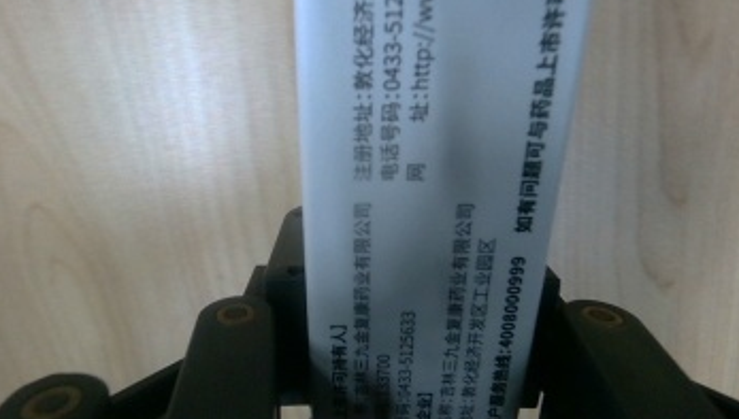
Prompt: Straight-line distance, the carton at [433, 179] to the point at [642, 13]? I need it in cm. A rough figure will do.
Response: roughly 12 cm

Prompt: Straight-line distance, the point at [284, 56] to the point at [122, 341]? I need it in cm. A rough figure will do.
Response: roughly 13 cm

Prompt: Straight-line distance, the point at [639, 128] to the point at [107, 15]? I need it in cm. A rough figure will do.
Response: roughly 17 cm

Prompt: Straight-line distance, the point at [96, 73] to the point at [657, 215]? I need it in cm. A rough figure will do.
Response: roughly 19 cm

Prompt: Which one is deeper in the image, the carton at [433, 179] or the point at [642, 13]?
Response: the point at [642, 13]

Prompt: Is the point at [122, 341] more remote from the camera than the point at [107, 15]? True or false?
Response: true

